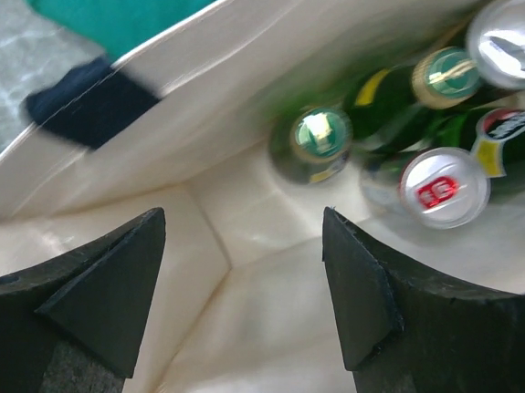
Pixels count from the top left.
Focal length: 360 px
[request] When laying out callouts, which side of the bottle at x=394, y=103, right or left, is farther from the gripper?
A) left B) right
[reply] B
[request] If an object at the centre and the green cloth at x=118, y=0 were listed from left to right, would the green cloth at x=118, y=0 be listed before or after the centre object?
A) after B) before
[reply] B
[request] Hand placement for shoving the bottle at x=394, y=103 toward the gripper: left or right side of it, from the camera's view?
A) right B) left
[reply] A
